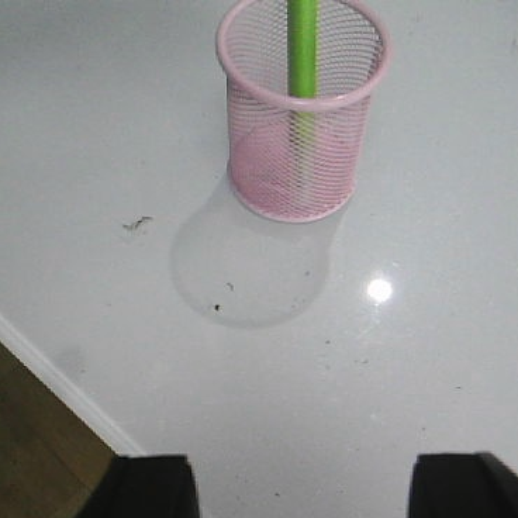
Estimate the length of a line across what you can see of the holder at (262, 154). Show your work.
Real span: about 7.4 cm
Edge pixels: (227, 111), (368, 111)
Span in pixels = 368 - 227 = 141 px
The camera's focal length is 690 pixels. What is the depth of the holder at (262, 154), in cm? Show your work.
Depth = focal length * real span / span in pixels = 690 * 7.4 / 141 = 36.2 cm
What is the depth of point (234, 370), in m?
0.37
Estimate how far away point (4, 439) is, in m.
1.18
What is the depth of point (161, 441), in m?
0.35
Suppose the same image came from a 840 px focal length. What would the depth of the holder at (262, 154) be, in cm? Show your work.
Depth = focal length * real span / span in pixels = 840 * 7.4 / 141 = 44.1 cm
